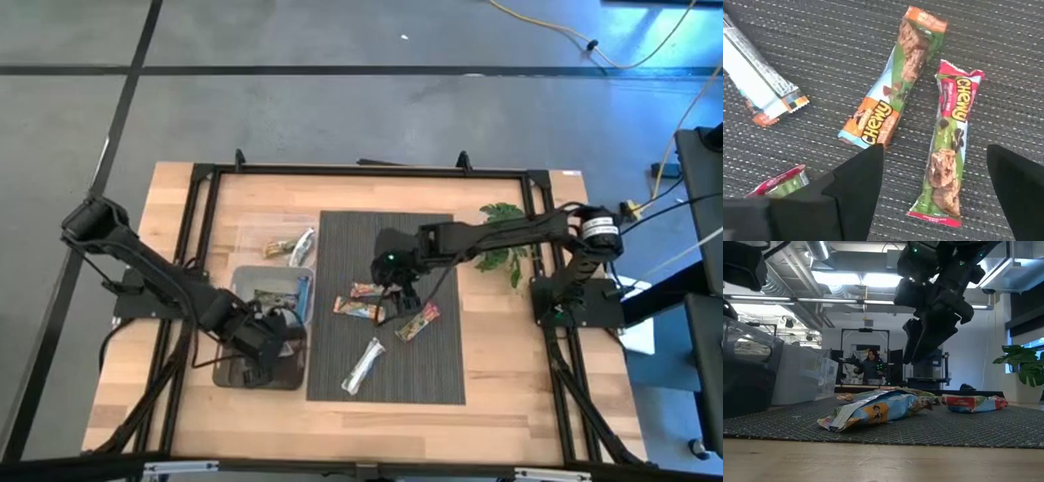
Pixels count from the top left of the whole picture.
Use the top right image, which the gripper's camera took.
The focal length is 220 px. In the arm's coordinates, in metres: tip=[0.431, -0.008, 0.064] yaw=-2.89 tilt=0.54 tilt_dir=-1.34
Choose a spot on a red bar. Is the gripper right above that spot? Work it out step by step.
Red bar: pixel (947, 151)
Where the gripper would land: (931, 157)
Gap right in the image ≈ 0.011 m
Gap up in the image ≈ 0.004 m
Image right, in the arm's axes = (cos(yaw), sin(yaw)) = (cos(-2.89), sin(-2.89)) = (-0.969, -0.249)
Image up, in the arm's axes = (-sin(yaw), cos(yaw)) = (0.249, -0.969)
Move = gap right × image right + gap up × image up = 0.011 × (-0.969, -0.249) + 0.004 × (0.249, -0.969) = (-0.010, -0.007) m
Goal = tip + move = (0.431, -0.008) + (-0.010, -0.007) = (0.421, -0.015) m
Distance to move = √((-0.010)² + (-0.007)²) = 0.012 m
Lined up (within 0.02 m)? 0.012 < 0.02, so yes
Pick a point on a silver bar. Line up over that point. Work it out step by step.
Silver bar: pixel (746, 63)
Where the gripper would land: (931, 157)
Gap right in the image ≈ -0.136 m
Gap up in the image ≈ 0.067 m
Image right, in the arm's axes = (cos(yaw), sin(yaw)) = (cos(-2.89), sin(-2.89)) = (-0.969, -0.249)
Image up, in the arm's axes = (-sin(yaw), cos(yaw)) = (0.249, -0.969)
Move = gap right × image right + gap up × image up = -0.136 × (-0.969, -0.249) + 0.067 × (0.249, -0.969) = (0.148, -0.031) m
Goal = tip + move = (0.431, -0.008) + (0.148, -0.031) = (0.579, -0.039) m
Distance to move = √(0.148² + (-0.031)²) = 0.151 m
Lined up before moving (within 0.02 m)? 0.151 ≥ 0.02, so no
